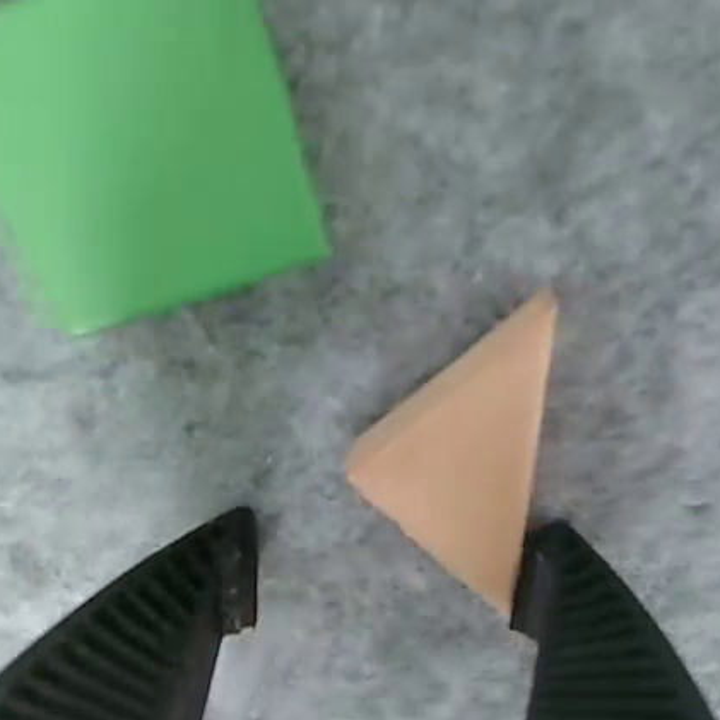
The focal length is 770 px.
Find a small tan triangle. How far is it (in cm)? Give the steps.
Pixel: (462, 454)
Edges: (369, 426), (537, 456)
Apparent size = √((537 - 369)² + (456 - 426)²) = 171 px
Actual size ≈ 2.4 cm
Depth = focal length × actual size / apparent size = 770 × 2.4 / 171 = 10.8 cm
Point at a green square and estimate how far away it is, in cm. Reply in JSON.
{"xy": [129, 153], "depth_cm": 8.7}
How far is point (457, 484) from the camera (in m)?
0.11
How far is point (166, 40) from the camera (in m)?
0.08
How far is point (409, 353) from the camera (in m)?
0.11
